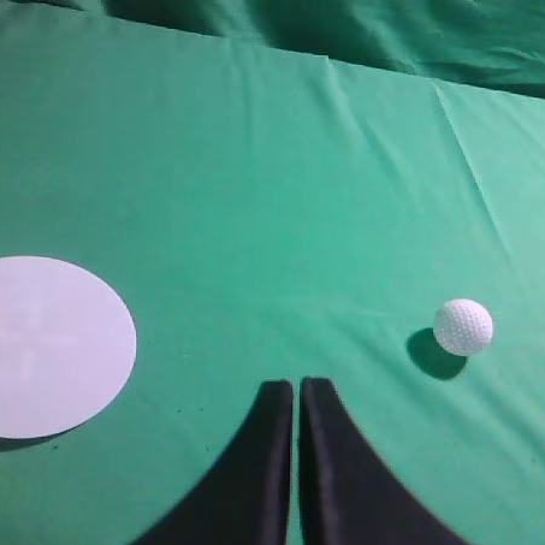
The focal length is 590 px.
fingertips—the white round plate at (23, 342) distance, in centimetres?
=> The white round plate at (23, 342) is 27.2 cm away.
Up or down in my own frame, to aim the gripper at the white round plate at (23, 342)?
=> For pointing at the white round plate at (23, 342), the required vertical shift in the gripper's own frame is down.
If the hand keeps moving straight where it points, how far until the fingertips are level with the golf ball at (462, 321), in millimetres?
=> Approximately 261 mm.
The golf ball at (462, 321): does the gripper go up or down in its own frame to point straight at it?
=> In gripper coordinates, pointing straight at the golf ball at (462, 321) requires the gripper to move down.
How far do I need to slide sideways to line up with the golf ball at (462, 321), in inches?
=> Something like 4.4 in right.
